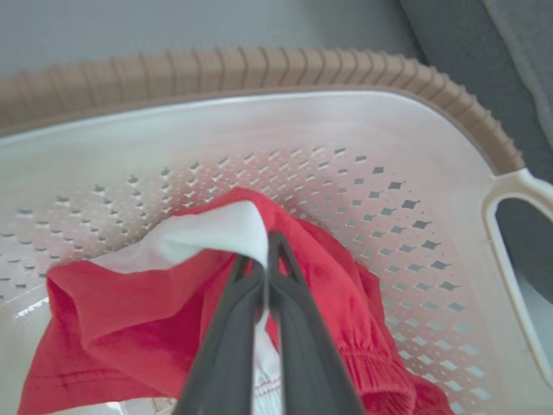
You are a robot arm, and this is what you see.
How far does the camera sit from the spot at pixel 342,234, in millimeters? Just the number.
199
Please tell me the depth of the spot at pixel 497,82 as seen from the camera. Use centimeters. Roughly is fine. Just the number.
23
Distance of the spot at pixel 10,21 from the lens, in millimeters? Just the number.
237
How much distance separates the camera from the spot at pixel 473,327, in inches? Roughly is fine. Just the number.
6
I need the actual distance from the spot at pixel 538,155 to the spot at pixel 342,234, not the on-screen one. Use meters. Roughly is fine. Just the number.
0.18
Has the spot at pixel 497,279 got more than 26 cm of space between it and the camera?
No
